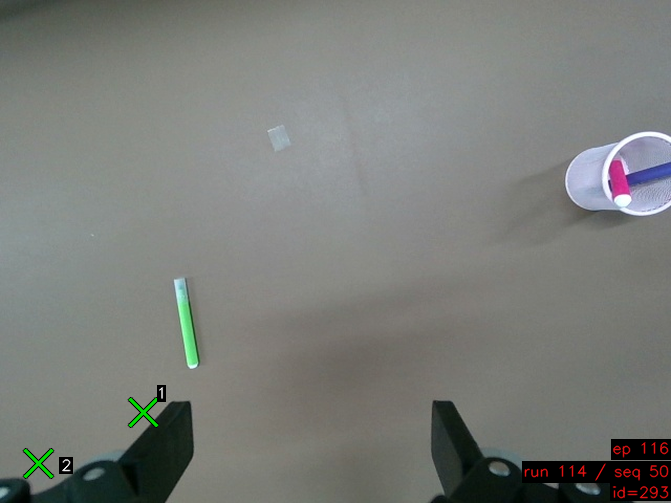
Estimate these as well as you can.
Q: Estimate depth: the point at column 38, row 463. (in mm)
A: 631 millimetres.
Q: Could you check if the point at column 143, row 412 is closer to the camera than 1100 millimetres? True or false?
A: True.
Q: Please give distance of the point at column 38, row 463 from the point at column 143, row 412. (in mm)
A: 196 millimetres.
